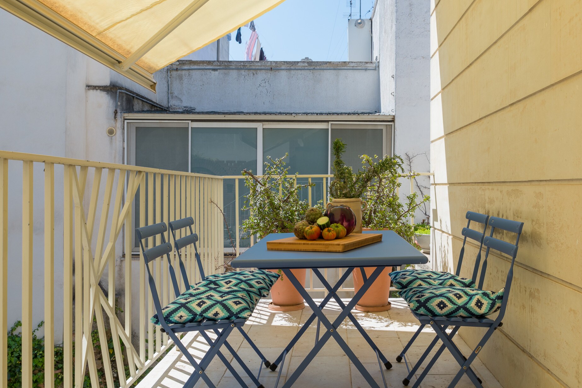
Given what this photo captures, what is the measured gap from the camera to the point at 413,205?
14.2ft

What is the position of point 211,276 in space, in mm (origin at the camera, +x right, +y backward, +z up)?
(-423, -2753, -447)

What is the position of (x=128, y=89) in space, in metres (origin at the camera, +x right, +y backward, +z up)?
(-2.57, -8.18, 1.66)

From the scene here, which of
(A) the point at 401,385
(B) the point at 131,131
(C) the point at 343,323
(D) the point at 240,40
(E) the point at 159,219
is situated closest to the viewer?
(A) the point at 401,385

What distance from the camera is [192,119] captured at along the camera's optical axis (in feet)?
25.1

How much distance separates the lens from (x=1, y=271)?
59.7 inches

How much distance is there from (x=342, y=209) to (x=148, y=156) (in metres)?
5.96

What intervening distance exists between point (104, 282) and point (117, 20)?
18.8 feet

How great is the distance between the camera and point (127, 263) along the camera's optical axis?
2.28 metres

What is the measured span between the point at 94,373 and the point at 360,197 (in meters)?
1.78

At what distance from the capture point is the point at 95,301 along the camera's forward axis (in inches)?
82.4

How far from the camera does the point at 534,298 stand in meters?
2.11

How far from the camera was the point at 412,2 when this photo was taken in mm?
7874

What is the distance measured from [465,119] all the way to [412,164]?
15.1 ft

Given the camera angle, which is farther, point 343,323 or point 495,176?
point 343,323

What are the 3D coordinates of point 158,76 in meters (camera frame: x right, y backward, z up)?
(-2.31, -8.94, 2.07)

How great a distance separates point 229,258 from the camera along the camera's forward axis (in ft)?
22.9

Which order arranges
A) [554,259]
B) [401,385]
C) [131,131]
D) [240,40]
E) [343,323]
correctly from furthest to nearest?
[240,40], [131,131], [343,323], [401,385], [554,259]

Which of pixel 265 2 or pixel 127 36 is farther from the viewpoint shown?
pixel 265 2

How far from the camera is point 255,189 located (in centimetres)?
429

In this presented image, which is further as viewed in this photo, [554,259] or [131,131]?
[131,131]

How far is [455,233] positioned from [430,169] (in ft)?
14.6

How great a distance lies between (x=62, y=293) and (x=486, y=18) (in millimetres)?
7384
